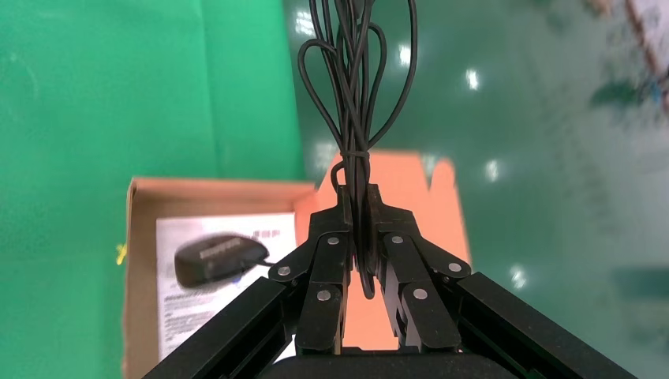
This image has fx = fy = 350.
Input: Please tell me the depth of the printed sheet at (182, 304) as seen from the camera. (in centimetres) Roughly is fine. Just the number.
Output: 32
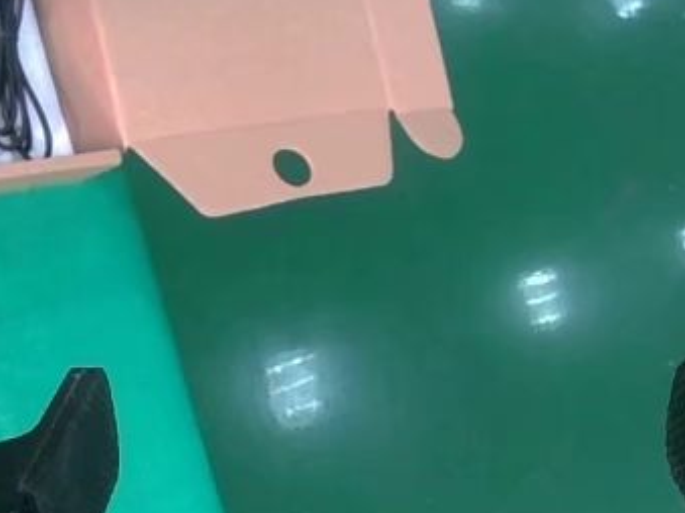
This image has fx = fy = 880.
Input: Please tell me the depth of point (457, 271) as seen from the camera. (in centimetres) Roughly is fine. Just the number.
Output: 67
